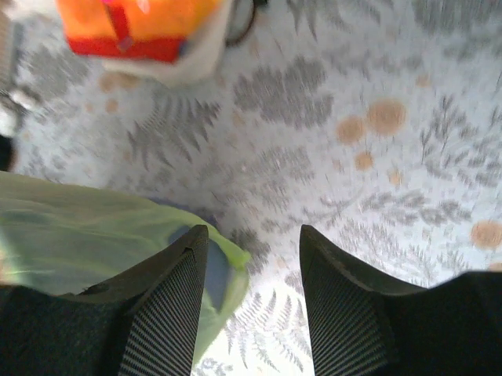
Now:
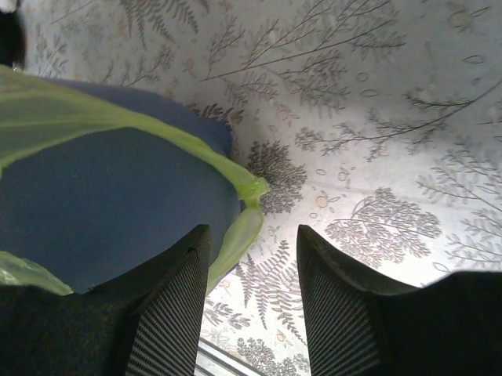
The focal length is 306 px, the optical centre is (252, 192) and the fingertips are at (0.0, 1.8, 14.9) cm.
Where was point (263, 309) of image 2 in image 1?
[243, 351]
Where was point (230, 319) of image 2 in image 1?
[215, 370]
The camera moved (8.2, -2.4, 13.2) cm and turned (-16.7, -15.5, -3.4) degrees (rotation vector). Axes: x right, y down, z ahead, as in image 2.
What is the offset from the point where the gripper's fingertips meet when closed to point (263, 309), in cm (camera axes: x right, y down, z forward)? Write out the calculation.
Same point in image 1: (243, 351)
Lens distortion: small
With the camera's turn undone = (243, 351) rotated by (16.7, 15.5, 3.4) degrees = (318, 254)
Shift in x = 318 - 263 = 55 px
Pixels from centre = 318 - 252 = 66 px
Depth = (focal length × move right - pixels from centre × move ahead) / shift = (306 × 8.2 - 66 × 13.2) / 55 = (2509.2 - 871.2) / 55 = 1638 / 55 = 29.8 cm
Right of the camera = (x - centre x) × depth / focal length = (263 - 252) × 29.8 / 306 = 1.1 cm
Down from the camera = (y - centre y) × depth / focal length = (309 - 192) × 29.8 / 306 = 11.4 cm
From the fingertips = (right, down, depth) - fingertips = (1.1, 11.4, 29.8) - (0.0, 1.8, 14.9) = (1.1, 9.6, 14.9) cm
Between the fingers? no
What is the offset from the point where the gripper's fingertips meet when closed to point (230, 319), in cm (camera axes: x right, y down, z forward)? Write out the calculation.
Same point in image 1: (215, 370)
Lens distortion: small
With the camera's turn undone = (215, 370) rotated by (16.7, 15.5, 3.4) degrees = (291, 265)
Shift in x = 291 - 230 = 61 px
Pixels from centre = 291 - 252 = 39 px
Depth = (focal length × move right - pixels from centre × move ahead) / shift = (306 × 8.2 - 39 × 13.2) / 61 = (2509.2 - 514.8) / 61 = 1994.4 / 61 = 32.7 cm
Right of the camera ≈ -2.3 cm
Down from the camera ≈ 13.8 cm
From the fingertips = (right, down, depth) - fingertips = (-2.3, 13.8, 32.7) - (0.0, 1.8, 14.9) = (-2.3, 12.0, 17.8) cm
Between the fingers? no
